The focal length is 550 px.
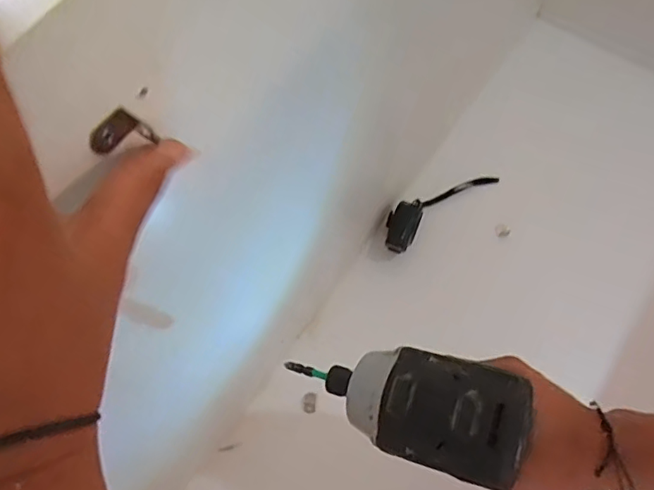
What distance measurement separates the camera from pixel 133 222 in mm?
191

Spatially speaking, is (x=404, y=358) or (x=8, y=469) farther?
(x=404, y=358)

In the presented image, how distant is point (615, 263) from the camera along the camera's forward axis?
98.8 centimetres

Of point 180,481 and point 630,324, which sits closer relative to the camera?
point 180,481

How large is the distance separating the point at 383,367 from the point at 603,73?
70.6cm

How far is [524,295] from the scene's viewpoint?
1.062m

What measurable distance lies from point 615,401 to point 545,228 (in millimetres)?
396

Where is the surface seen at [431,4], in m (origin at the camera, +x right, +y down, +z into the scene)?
(0.147, -0.337, 0.765)

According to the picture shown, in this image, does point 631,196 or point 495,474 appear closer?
point 495,474

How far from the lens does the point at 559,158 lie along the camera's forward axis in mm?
893

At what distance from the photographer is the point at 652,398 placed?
1053mm

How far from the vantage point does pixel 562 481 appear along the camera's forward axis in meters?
0.325

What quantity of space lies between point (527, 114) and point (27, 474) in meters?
0.861

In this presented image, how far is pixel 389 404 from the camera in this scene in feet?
0.967

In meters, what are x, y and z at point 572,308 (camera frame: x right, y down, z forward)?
(0.470, 0.121, 1.045)

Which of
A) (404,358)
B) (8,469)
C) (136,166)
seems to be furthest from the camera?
(404,358)

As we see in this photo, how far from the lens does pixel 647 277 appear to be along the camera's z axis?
3.204 ft

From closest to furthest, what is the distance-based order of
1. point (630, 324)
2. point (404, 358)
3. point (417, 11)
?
point (404, 358) → point (417, 11) → point (630, 324)

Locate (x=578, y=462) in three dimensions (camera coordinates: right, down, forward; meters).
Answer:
(0.151, 0.130, 0.327)

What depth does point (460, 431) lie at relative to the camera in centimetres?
27.7

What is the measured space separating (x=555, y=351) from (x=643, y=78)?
21.51 inches

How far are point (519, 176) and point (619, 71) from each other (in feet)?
0.695

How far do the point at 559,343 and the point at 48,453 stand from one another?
1.082 meters
